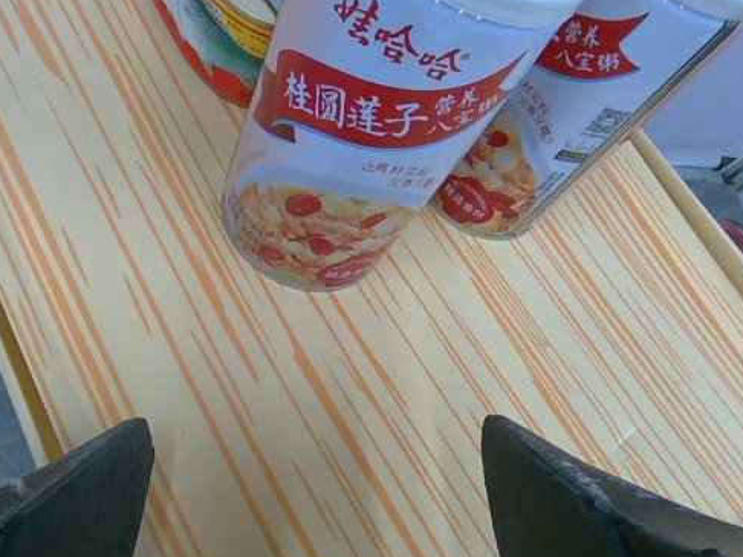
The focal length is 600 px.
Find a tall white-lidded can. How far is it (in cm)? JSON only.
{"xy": [382, 81], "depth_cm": 13.6}
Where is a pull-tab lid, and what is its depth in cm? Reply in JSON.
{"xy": [515, 13], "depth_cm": 12.0}
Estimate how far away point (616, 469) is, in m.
0.219
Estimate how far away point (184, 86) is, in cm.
23.3
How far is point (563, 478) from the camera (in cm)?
10.1
